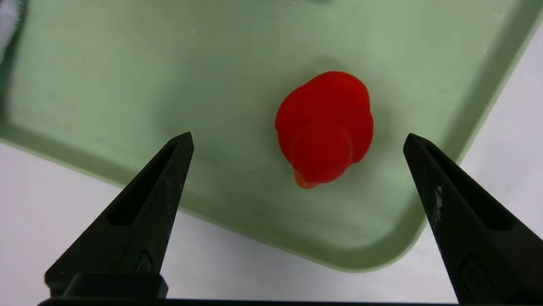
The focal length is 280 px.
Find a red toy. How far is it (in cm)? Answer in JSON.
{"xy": [326, 123], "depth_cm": 11.3}
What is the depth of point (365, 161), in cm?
14.9
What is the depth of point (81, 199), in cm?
16.8
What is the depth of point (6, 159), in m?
0.165
